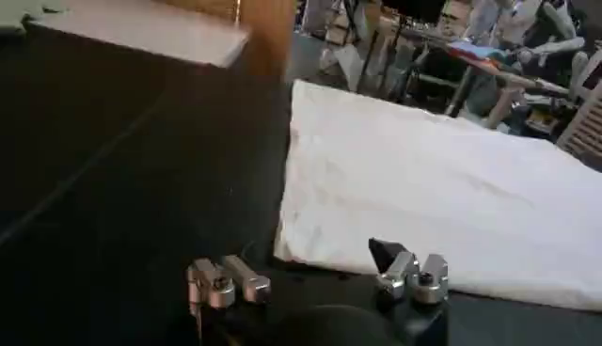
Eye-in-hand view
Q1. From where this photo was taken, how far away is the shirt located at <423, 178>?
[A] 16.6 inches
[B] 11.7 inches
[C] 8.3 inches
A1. [A] 16.6 inches

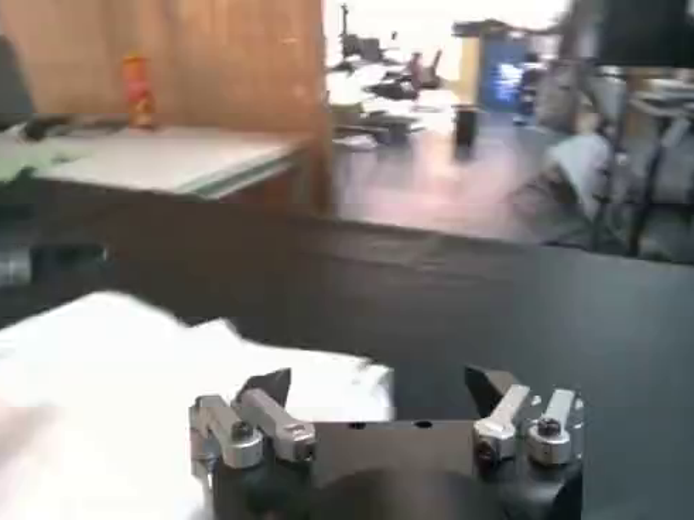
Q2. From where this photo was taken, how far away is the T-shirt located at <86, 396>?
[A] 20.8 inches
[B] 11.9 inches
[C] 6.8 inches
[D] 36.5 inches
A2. [B] 11.9 inches

